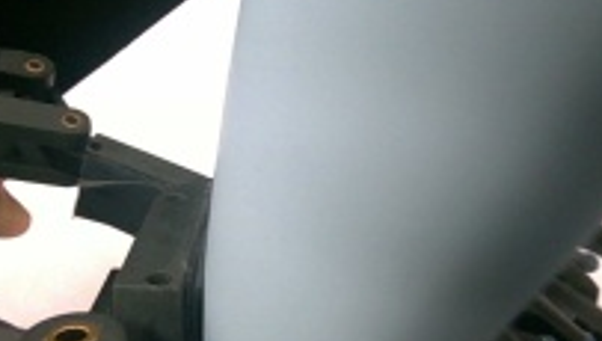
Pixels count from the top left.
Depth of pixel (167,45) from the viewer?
46.5 centimeters
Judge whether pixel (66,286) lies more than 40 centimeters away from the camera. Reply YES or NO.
NO
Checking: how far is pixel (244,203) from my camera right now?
5.7 centimeters
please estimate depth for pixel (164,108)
39.9 centimeters
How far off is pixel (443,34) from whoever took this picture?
3.9 centimeters
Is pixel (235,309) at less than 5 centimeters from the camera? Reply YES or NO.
NO
